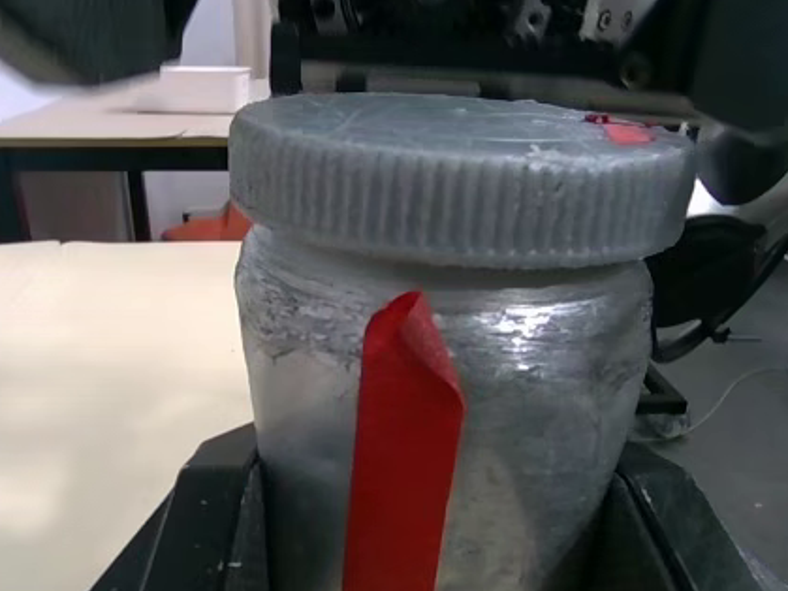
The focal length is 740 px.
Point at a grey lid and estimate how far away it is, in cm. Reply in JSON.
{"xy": [424, 179], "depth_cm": 6.1}
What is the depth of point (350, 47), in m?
0.110
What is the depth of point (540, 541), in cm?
7.4
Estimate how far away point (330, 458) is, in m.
0.073
